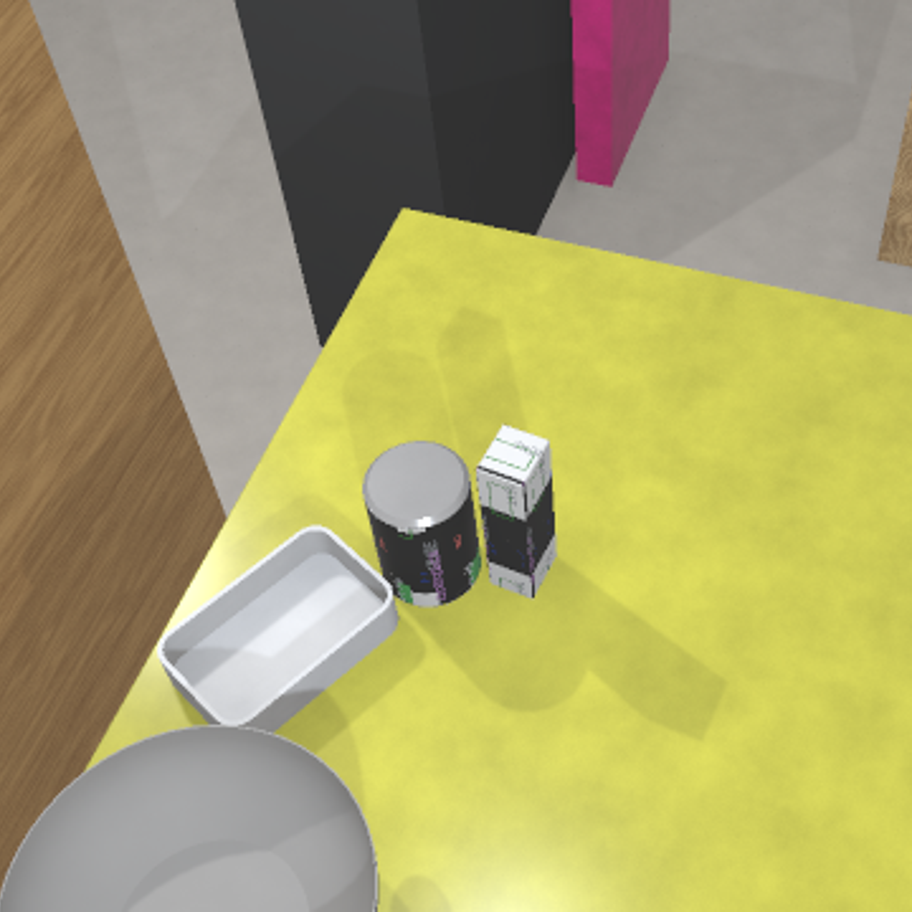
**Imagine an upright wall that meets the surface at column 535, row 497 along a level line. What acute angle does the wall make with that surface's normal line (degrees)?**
90°

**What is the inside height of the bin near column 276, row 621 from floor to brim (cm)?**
3.1 centimeters

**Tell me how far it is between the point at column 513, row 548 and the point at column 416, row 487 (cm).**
8.2 centimeters

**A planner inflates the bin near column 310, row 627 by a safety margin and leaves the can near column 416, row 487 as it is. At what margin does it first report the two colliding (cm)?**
0.6 centimeters

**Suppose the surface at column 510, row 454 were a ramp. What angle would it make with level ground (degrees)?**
0°

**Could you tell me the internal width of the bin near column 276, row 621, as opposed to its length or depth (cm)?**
8.9 centimeters

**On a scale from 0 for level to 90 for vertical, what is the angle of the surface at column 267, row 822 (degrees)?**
33°

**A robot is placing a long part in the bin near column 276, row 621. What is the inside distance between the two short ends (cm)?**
14.4 centimeters

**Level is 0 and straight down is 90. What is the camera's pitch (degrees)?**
52°

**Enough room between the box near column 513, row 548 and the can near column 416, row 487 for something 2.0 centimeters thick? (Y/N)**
N

